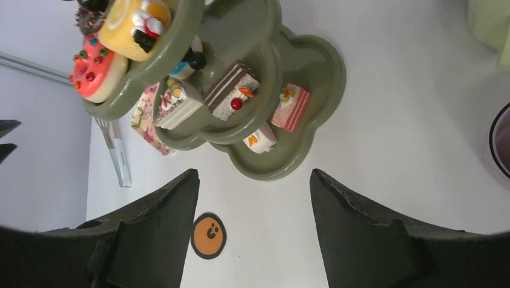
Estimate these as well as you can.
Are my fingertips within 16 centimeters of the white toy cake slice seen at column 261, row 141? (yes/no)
no

